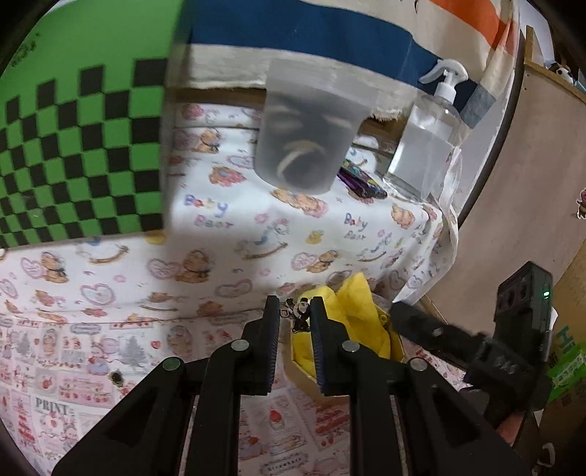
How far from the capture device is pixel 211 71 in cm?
15.3

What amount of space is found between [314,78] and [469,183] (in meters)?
0.326

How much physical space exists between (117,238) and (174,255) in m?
0.046

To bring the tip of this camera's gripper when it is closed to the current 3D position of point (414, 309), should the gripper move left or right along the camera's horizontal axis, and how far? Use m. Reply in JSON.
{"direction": "right", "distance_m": 0.087}

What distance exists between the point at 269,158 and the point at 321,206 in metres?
0.058

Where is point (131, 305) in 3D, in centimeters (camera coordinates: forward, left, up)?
(17.0, 15.3, -5.9)

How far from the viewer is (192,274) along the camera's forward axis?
0.172 meters

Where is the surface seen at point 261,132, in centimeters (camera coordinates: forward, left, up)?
(17.3, 2.6, 9.5)

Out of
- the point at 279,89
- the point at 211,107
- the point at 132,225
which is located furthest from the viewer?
the point at 211,107

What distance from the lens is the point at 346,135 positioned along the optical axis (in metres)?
0.163

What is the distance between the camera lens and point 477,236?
27.7 cm

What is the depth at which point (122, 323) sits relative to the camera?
18.1cm

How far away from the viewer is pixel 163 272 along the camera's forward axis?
158 mm

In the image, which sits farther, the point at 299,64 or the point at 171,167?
the point at 171,167

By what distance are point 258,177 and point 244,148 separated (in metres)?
0.062

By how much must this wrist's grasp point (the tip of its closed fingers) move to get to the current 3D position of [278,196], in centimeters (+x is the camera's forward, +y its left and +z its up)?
(3.9, 1.0, 7.2)

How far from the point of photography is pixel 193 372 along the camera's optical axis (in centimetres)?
6.5

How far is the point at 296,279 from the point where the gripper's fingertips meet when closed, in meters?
0.110

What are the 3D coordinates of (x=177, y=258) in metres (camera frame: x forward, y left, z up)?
(0.155, 0.086, -0.011)

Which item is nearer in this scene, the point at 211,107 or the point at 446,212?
the point at 211,107

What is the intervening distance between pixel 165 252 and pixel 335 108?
162 mm

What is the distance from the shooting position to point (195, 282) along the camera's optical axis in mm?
180

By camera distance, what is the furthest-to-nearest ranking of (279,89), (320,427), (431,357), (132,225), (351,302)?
(431,357)
(351,302)
(320,427)
(279,89)
(132,225)

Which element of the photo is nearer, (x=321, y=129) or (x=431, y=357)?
(x=321, y=129)

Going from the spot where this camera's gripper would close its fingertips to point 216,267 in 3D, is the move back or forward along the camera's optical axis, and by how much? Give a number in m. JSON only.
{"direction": "forward", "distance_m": 0.048}

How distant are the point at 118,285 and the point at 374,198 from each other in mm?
260

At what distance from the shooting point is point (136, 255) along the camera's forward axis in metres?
0.136
